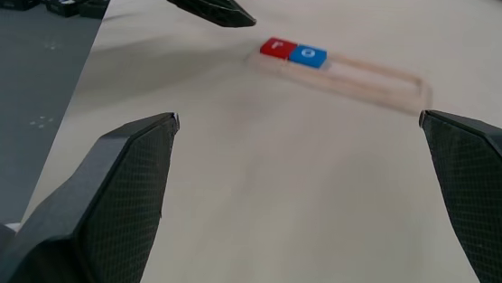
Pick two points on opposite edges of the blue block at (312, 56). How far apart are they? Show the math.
Physical size ≈ 3.4 cm
Edges: (293, 51), (324, 60)
Size in pixels = √((324 - 293)² + (60 - 51)²) = 32 px
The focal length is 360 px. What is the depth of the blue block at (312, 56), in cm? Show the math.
Depth = focal length × physical size / size in pixels = 360 × 3.4 / 32 = 38.2 cm
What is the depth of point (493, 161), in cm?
7.0
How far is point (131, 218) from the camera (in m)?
0.069
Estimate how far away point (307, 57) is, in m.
0.368
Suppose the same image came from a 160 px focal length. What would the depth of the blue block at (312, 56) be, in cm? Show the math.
Depth = focal length × physical size / size in pixels = 160 × 3.4 / 32 = 17.0 cm
